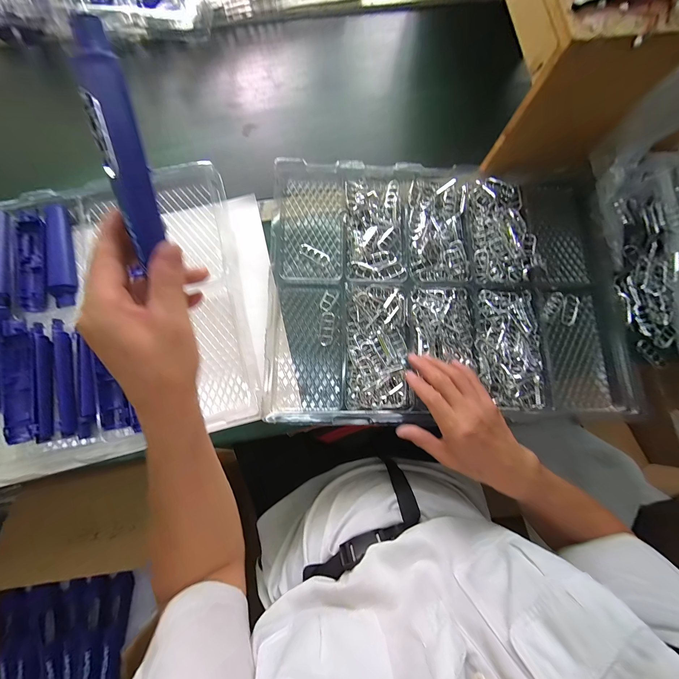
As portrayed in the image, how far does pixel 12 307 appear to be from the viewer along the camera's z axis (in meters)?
0.41

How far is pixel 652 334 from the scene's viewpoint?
44.6 centimetres

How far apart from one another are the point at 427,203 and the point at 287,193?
0.788 ft

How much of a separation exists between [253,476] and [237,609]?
0.994ft

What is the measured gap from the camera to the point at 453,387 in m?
0.35

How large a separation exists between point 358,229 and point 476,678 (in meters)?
0.52

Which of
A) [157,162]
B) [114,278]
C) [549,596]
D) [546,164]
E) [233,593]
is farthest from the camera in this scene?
[157,162]

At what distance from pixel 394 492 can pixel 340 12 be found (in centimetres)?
94.3

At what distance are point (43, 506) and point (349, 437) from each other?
1.860 feet

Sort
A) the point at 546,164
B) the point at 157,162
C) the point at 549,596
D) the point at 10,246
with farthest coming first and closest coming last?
the point at 157,162
the point at 546,164
the point at 10,246
the point at 549,596

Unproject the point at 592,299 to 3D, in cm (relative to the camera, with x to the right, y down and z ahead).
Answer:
(40.1, -6.4, 45.2)

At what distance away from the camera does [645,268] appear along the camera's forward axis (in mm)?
454

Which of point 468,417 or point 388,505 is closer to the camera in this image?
point 468,417

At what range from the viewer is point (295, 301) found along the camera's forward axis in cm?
45.8

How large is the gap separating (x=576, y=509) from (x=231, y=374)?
0.49 metres

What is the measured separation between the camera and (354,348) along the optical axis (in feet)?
1.43

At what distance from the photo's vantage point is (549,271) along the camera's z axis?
474mm

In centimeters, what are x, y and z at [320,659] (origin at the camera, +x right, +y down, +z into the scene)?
(-1.6, 26.7, 23.7)

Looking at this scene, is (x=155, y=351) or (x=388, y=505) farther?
(x=388, y=505)

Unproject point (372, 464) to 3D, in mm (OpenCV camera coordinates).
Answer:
(61, 228, 520)

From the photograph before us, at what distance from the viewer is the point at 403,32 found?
61.6 cm

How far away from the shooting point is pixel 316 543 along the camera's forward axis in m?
0.40

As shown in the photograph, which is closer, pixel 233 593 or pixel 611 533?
pixel 233 593
